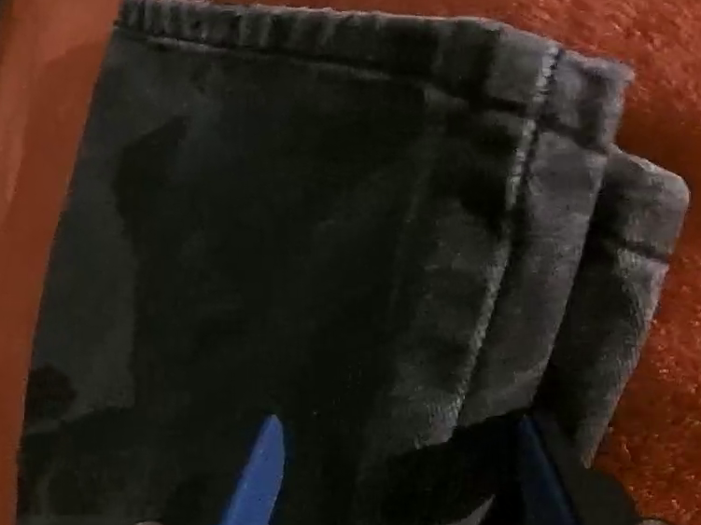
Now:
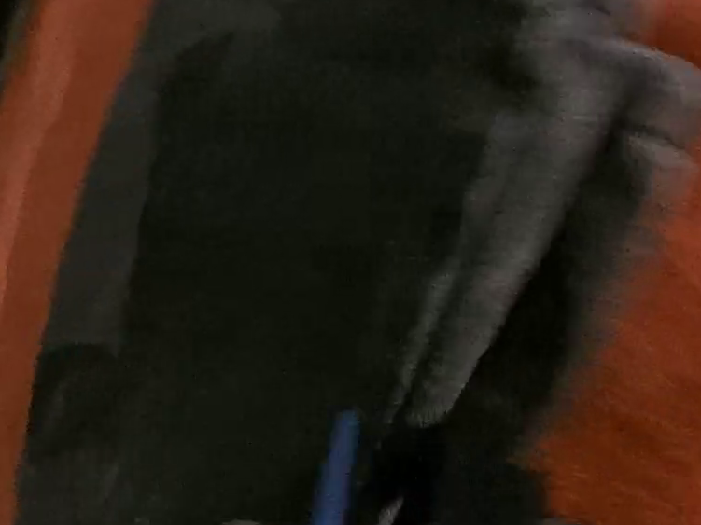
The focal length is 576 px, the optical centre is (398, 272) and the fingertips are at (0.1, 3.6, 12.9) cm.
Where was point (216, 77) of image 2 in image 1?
[165, 170]
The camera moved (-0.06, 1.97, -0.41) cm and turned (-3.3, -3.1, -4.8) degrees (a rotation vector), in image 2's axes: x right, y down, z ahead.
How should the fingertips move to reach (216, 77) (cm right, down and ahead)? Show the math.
In image 1: (165, 170)
Lens distortion: too large to triangulate
Depth: about 19.4 cm
Right of the camera: about -6.7 cm
Down from the camera: about -7.1 cm
From the fingertips = (right, down, depth) - fingertips = (-6.7, -7.1, 19.4) - (0.1, 3.6, 12.9) = (-6.8, -10.7, 6.5) cm
Between the fingers? no
